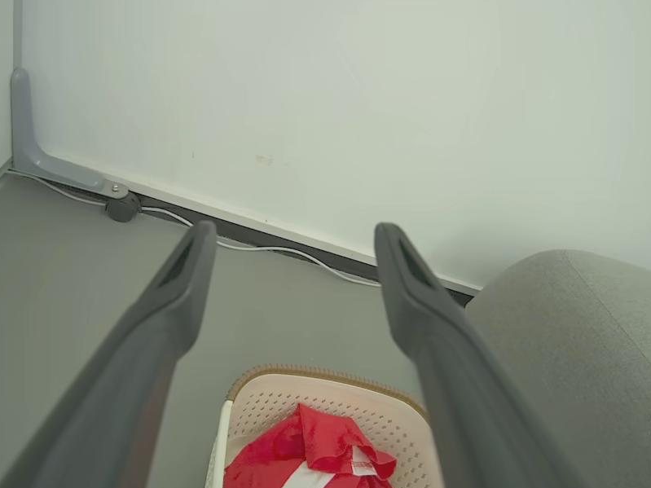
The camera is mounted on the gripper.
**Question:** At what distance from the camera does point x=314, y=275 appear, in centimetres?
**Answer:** 77.9 cm

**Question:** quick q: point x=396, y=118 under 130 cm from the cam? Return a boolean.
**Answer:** true

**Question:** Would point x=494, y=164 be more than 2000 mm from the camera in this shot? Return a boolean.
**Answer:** false

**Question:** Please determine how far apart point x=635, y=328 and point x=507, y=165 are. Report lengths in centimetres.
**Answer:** 30.2 cm

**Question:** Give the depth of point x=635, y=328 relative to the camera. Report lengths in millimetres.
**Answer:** 523 mm

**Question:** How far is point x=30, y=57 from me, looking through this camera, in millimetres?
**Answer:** 491 mm

